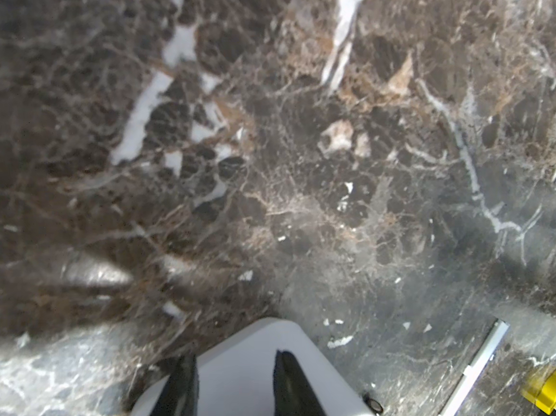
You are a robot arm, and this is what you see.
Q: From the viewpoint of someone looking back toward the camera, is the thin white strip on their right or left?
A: Left.
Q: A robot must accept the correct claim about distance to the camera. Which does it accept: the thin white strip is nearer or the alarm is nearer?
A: The alarm is nearer.
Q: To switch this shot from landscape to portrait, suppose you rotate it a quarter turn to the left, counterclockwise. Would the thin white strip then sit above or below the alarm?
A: Above.
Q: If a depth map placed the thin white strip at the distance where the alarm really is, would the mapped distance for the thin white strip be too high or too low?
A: Too low.
